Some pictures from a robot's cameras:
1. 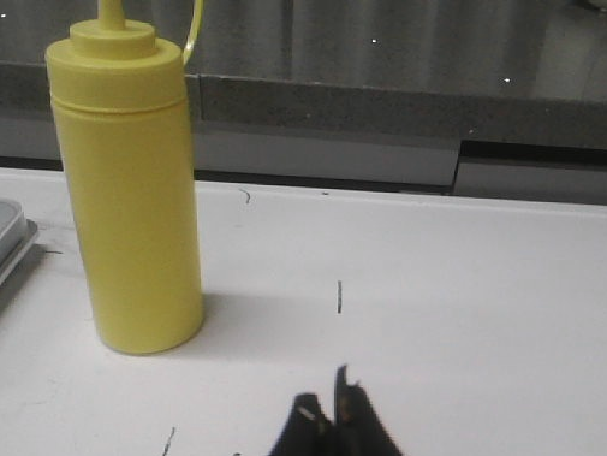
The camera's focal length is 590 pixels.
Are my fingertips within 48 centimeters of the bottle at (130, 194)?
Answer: yep
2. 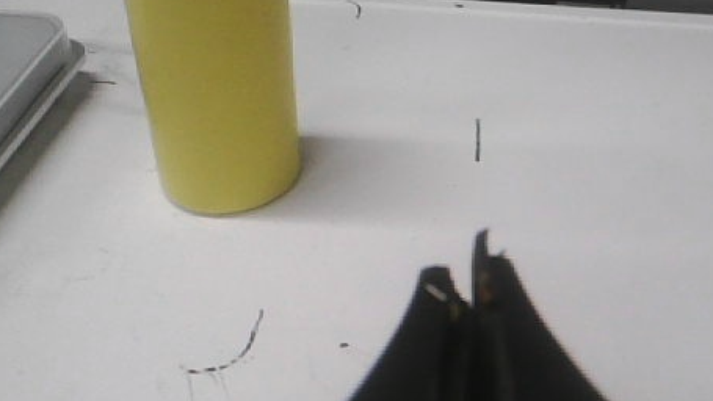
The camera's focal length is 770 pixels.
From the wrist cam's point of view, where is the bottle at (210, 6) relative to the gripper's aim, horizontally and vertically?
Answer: 9.4 centimeters left, then 0.7 centimeters up
